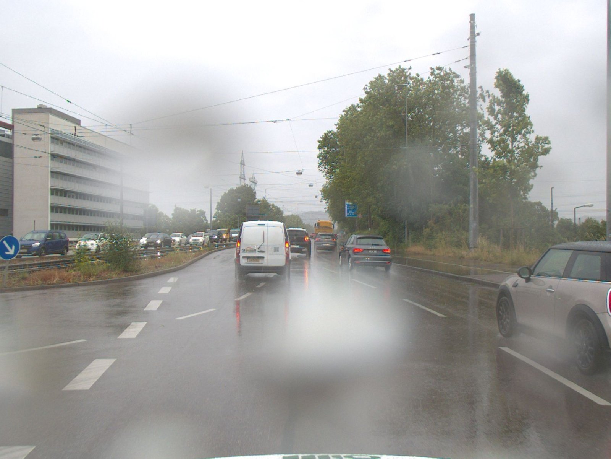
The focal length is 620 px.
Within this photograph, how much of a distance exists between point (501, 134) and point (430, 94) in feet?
64.0

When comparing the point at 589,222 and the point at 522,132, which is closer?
the point at 589,222

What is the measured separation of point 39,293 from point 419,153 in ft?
108

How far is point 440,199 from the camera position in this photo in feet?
150

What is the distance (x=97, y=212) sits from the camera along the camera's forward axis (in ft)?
53.0

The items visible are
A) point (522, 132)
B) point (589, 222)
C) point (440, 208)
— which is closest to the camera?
point (589, 222)

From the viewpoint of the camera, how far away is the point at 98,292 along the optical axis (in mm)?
17552

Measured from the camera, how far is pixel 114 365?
700cm

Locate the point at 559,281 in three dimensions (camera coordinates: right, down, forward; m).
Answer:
(3.21, 0.63, 7.83)

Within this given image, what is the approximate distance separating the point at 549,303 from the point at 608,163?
14.2 m

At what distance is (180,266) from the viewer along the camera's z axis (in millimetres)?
22736

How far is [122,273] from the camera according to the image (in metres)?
18.7

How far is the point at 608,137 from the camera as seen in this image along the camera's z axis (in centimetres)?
1995

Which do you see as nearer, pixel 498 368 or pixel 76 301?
pixel 498 368

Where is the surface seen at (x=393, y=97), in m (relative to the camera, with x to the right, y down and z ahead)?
(7.05, -10.02, 49.14)

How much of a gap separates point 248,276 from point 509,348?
36.2 ft

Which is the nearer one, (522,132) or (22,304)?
(22,304)

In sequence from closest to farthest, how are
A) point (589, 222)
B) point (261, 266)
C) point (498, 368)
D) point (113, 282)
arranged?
point (498, 368) < point (113, 282) < point (261, 266) < point (589, 222)

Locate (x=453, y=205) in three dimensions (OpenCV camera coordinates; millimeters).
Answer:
(9195, -1427, 38369)

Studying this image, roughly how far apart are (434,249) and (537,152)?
940 centimetres

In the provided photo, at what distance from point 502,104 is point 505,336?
2189cm

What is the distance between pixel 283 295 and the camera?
18.5 meters

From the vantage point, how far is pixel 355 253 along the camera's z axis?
78.2 ft
